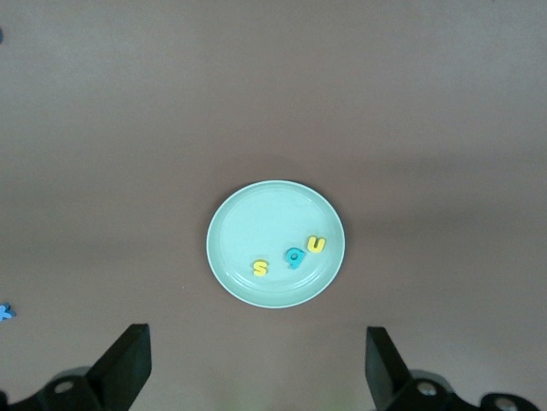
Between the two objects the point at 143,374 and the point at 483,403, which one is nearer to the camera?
the point at 483,403

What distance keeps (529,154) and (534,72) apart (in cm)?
11.3

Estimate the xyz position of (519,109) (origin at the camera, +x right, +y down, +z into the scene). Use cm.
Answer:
(34.2, -13.3, 49.4)

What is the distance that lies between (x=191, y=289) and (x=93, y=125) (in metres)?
0.27

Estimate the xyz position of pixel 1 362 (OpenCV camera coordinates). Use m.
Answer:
(-0.437, 0.251, 0.603)

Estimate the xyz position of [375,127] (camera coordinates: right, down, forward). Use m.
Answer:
(0.141, -0.107, 0.499)

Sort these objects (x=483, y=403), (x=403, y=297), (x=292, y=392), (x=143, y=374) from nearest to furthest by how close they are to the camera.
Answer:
(x=483, y=403)
(x=143, y=374)
(x=403, y=297)
(x=292, y=392)

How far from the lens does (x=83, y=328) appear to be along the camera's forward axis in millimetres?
589

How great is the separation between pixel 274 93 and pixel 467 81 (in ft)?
0.86

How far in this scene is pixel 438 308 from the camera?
58.7 cm

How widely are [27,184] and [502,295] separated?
29.07 inches

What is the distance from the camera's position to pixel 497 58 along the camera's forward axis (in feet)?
1.55

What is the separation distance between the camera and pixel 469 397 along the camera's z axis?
2.107 ft

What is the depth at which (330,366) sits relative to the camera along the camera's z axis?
2.030ft

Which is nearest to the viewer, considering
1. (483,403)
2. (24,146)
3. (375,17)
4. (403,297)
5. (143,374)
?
(483,403)

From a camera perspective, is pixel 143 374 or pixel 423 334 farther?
pixel 423 334

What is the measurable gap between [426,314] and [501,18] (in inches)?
17.44

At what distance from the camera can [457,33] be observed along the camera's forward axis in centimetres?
46.3

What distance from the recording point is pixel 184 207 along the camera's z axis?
531mm

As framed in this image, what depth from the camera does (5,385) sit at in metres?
0.62

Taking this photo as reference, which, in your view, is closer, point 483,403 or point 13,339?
point 483,403

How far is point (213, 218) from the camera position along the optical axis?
51.1 cm

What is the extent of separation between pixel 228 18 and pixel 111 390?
0.45 m
